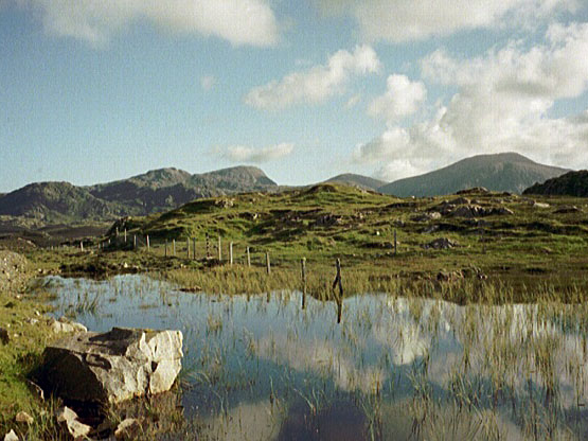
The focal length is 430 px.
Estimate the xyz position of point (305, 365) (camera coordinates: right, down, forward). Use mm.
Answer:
(409, 5136, 15362)

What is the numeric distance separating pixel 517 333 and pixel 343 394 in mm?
8968

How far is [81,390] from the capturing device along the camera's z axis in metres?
12.2

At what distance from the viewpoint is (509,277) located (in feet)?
115

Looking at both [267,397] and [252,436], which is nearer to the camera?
[252,436]

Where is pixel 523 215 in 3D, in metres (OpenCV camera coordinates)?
(34.86, -0.70, 66.04)

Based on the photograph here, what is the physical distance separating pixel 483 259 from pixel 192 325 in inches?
1311

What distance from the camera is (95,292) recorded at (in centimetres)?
3291

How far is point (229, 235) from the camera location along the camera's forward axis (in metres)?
78.2

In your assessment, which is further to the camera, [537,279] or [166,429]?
[537,279]

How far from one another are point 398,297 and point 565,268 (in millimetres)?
20294

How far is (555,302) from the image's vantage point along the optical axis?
73.7ft

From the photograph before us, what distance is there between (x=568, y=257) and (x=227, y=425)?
44.2 metres

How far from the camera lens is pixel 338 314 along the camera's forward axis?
2334 centimetres

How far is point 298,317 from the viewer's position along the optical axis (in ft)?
75.3

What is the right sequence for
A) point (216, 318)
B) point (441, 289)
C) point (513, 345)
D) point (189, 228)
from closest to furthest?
1. point (513, 345)
2. point (216, 318)
3. point (441, 289)
4. point (189, 228)

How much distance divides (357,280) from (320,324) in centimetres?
1255

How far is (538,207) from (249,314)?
2643 inches

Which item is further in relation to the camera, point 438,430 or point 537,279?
point 537,279

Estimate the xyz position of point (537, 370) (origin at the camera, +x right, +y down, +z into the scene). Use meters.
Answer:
(7.70, 4.74, 13.76)

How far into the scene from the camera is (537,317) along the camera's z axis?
1936 centimetres

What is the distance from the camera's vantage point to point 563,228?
182 ft

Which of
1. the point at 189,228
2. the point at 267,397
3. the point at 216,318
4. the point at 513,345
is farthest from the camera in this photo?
the point at 189,228
